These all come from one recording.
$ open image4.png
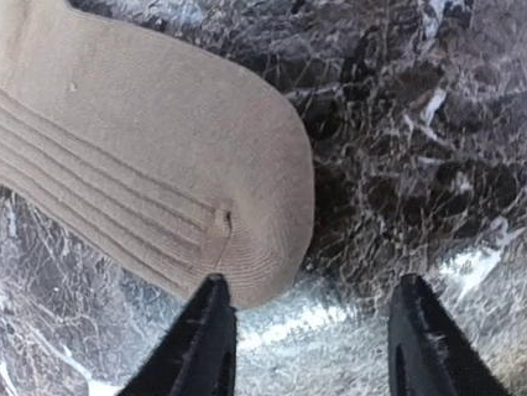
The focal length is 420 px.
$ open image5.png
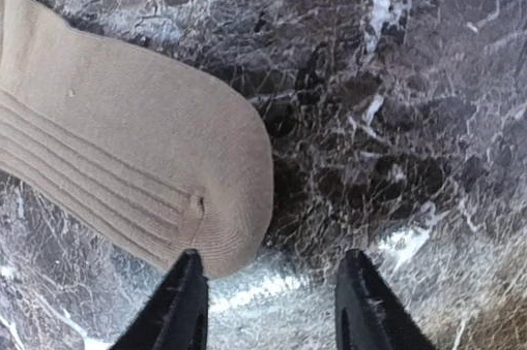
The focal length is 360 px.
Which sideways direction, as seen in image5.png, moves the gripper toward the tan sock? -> left
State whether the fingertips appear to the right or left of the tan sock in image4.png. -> right
